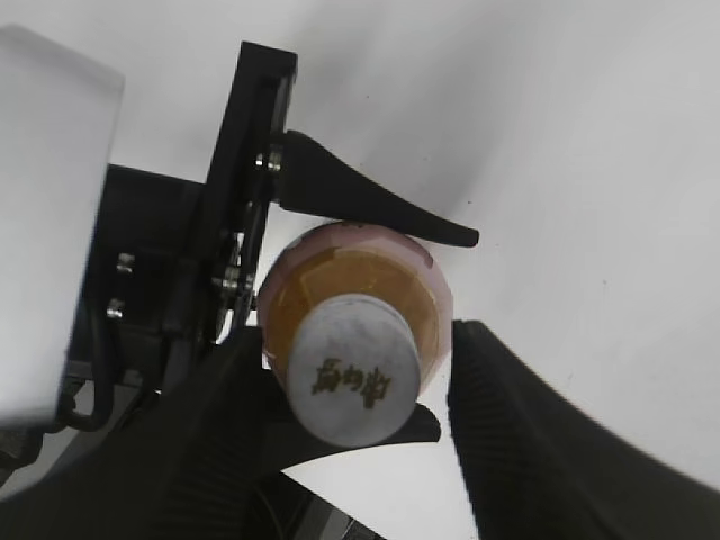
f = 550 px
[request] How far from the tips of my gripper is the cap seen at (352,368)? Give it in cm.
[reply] 0.4 centimeters
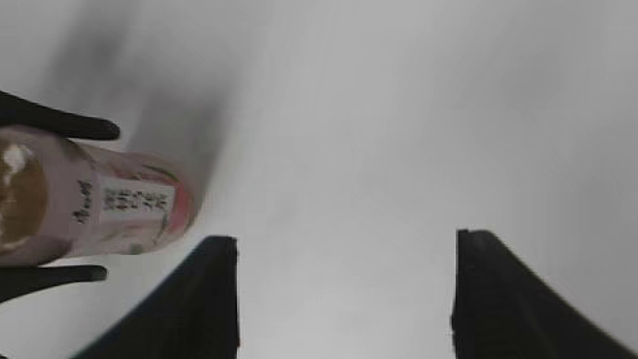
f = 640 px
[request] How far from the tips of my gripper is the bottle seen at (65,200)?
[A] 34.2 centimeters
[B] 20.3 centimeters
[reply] [B]
